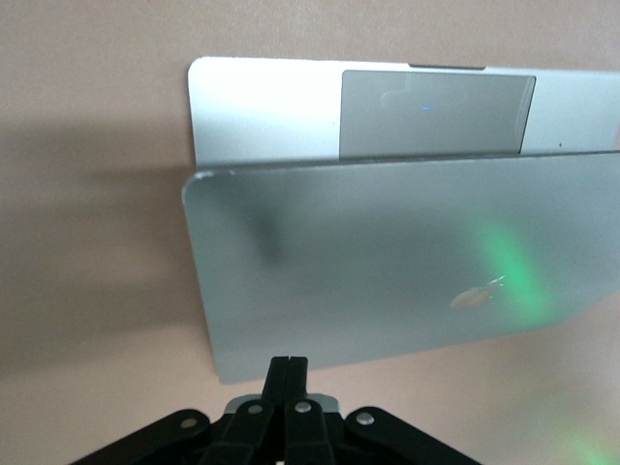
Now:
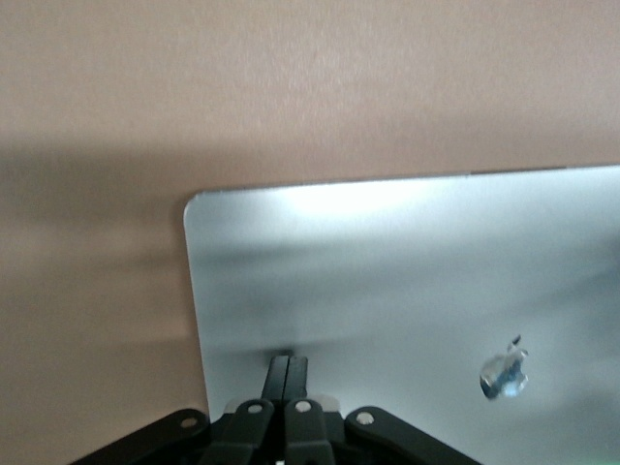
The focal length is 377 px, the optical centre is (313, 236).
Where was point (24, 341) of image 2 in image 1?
[69, 165]
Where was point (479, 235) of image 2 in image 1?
[413, 115]
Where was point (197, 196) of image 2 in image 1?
[198, 60]
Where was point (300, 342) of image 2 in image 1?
[273, 187]
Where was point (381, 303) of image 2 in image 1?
[336, 163]
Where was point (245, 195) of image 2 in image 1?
[234, 62]
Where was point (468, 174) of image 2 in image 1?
[406, 64]
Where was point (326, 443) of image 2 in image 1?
on the gripper
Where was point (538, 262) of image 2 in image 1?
[461, 143]
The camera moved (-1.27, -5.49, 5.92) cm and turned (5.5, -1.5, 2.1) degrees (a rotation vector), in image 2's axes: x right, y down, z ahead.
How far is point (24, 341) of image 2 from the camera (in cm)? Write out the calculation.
Same point in image 1: (69, 165)
Lens distortion: small
Corrected for the turn = (69, 165) rotated by (-5.5, 1.5, -2.1) degrees = (84, 211)
Parallax in y = 211 - 341 = -130 px
Pixels from centre = 211 - 236 = -25 px
Depth = (focal length × move down - pixels from centre × move ahead) / parallax = (377 × (-5.49) - (-25) × 5.92) / (-130) = (-2069.73 - (-148)) / (-130) = -1921.73 / (-130) = 14.8 cm
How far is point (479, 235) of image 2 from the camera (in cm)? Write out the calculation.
Same point in image 1: (413, 115)
Lens distortion: small
Corrected for the turn = (413, 115) rotated by (-5.5, 1.5, -2.1) degrees = (417, 149)
Parallax in y = 149 - 235 = -86 px
Pixels from centre = 149 - 236 = -87 px
Depth = (focal length × move down - pixels from centre × move ahead) / parallax = (377 × (-5.49) - (-87) × 5.92) / (-86) = (-2069.73 - (-515.04)) / (-86) = -1554.69 / (-86) = 18.1 cm
